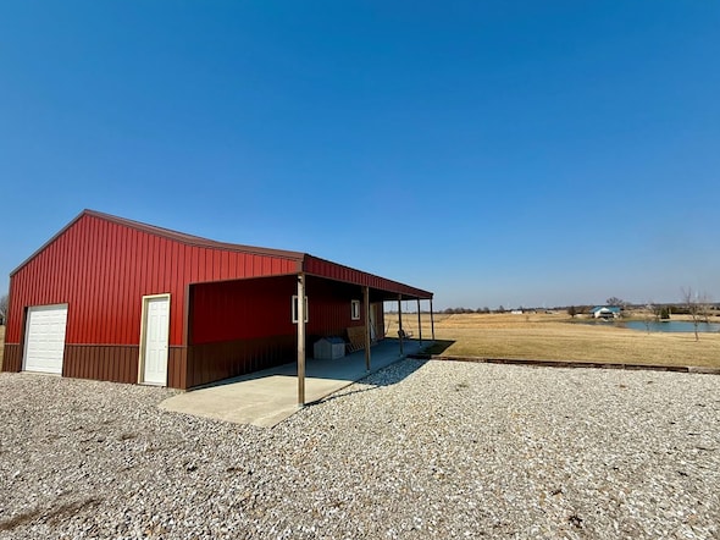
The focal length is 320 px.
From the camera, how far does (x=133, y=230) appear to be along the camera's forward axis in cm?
856

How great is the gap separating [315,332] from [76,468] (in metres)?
9.16

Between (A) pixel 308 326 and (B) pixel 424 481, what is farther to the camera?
(A) pixel 308 326

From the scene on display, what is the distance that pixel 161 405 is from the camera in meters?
6.16

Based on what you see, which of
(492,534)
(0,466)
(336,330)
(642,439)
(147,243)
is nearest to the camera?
(492,534)

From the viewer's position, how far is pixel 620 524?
2799mm

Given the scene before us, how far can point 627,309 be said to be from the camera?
66865 mm

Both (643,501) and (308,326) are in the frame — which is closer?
(643,501)

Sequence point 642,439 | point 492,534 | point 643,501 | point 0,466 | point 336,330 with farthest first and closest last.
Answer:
point 336,330, point 642,439, point 0,466, point 643,501, point 492,534

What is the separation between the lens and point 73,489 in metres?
3.25

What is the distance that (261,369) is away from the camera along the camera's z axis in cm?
965

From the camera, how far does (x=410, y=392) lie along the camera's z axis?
7141 mm

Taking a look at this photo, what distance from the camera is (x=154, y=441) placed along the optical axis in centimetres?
448

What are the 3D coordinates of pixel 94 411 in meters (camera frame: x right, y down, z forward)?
(-4.98, 2.66, 5.86)

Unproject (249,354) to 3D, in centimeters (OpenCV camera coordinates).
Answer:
(-320, 248, 918)

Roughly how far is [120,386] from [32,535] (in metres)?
6.18

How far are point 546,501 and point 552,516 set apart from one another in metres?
0.25

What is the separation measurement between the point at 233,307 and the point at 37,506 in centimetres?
587

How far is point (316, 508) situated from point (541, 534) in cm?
192

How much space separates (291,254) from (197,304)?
3307 millimetres

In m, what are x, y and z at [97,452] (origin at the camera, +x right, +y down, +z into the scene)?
(-3.49, 2.43, 4.13)

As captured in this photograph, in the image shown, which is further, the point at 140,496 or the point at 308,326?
the point at 308,326

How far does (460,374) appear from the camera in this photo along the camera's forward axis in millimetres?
9199
